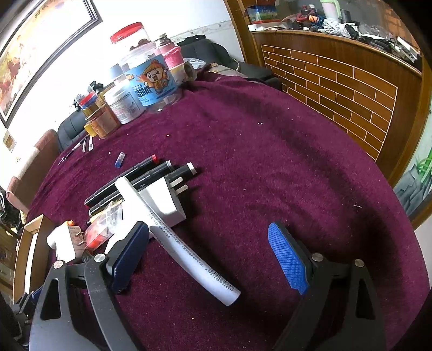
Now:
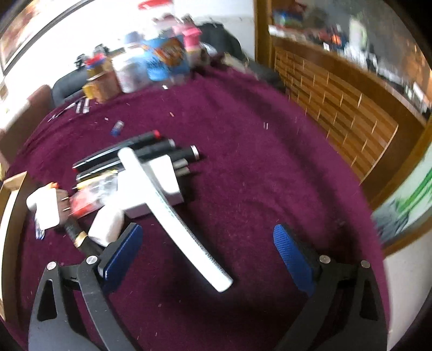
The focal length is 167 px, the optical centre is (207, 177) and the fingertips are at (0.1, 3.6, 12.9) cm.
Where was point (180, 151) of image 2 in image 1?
[177, 170]
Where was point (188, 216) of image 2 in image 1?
[191, 233]
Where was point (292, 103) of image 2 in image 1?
[284, 94]
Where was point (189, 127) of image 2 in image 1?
[185, 144]
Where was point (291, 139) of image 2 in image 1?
[287, 131]
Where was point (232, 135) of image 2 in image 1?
[227, 142]
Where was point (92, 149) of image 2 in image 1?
[100, 184]
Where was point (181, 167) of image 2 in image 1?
[179, 185]
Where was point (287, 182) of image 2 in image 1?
[290, 176]
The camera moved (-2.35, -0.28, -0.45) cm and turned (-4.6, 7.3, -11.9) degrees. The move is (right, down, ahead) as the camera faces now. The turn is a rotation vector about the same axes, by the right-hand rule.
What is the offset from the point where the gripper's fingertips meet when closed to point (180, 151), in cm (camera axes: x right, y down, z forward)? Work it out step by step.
Match in image 1: (177, 170)
Lens distortion: small
With the camera's turn undone = (177, 170) rotated by (4.6, -7.3, 11.9) degrees = (158, 148)
Parallax in x = 158 − 180 = -22 px
Pixels from centre = 158 − 207 = -49 px
Depth = (focal length × move right − pixels from centre × move ahead) ÷ parallax = (167 × (-2.35) − (-49) × (-0.45)) ÷ (-22) = (-392.45 − 22.05) ÷ (-22) = -414.5 ÷ (-22) = 18.8 cm
Right of the camera = (x − centre x) × depth ÷ focal length = (180 − 207) × 18.8 ÷ 167 = -3.0 cm
Down from the camera = (y − centre y) × depth ÷ focal length = (151 − 177) × 18.8 ÷ 167 = -2.9 cm
From the fingertips = (right, down, depth) − fingertips = (-3.0, -2.9, 18.8) − (0.1, 3.6, 12.9) = (-3.1, -6.5, 5.9) cm
Between the fingers? no
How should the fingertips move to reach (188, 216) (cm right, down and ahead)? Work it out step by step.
Match in image 1: (191, 233)
Lens distortion: small
With the camera's turn undone = (191, 233) rotated by (4.6, -7.3, 11.9) degrees = (160, 213)
Parallax in x = 160 − 188 = -28 px
Pixels from centre = 160 − 207 = -47 px
Depth = (focal length × move right − pixels from centre × move ahead) ÷ parallax = (167 × (-2.35) − (-47) × (-0.45)) ÷ (-28) = (-392.45 − 21.15) ÷ (-28) = -413.6 ÷ (-28) = 14.8 cm
Right of the camera = (x − centre x) × depth ÷ focal length = (188 − 207) × 14.8 ÷ 167 = -1.7 cm
Down from the camera = (y − centre y) × depth ÷ focal length = (216 − 177) × 14.8 ÷ 167 = 3.5 cm
From the fingertips = (right, down, depth) − fingertips = (-1.7, 3.5, 14.8) − (0.1, 3.6, 12.9) = (-1.8, -0.1, 1.9) cm
Between the fingers? no
